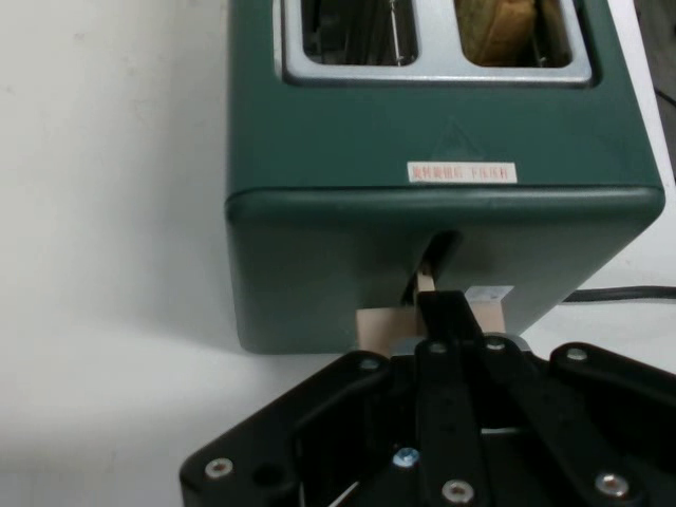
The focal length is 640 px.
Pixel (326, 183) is 156 mm above the table.
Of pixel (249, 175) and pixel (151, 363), pixel (249, 175) is higher.
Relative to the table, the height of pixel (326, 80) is 157 mm.
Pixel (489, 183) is 156 mm above the table.
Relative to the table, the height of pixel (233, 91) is 153 mm.
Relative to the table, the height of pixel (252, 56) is 156 mm.
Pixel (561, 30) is 155 mm above the table.
